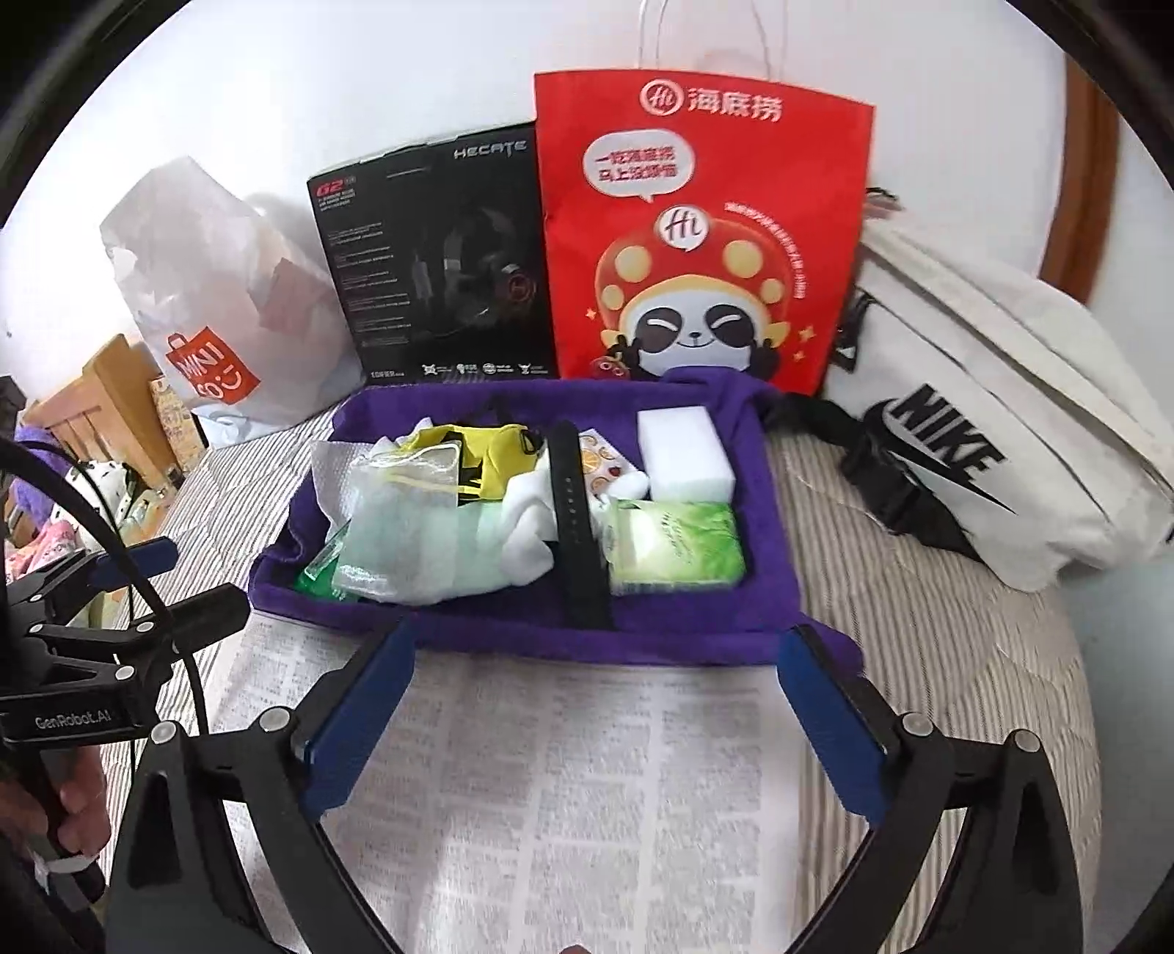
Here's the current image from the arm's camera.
To separate the yellow pouch from the white sponge by inserting the gripper between them, on which side of the white sponge does it enter in the image, right or left? left
Cropping steadily from the left border, which object starts losing pixels first: the yellow pouch or the green tissue pack? the yellow pouch
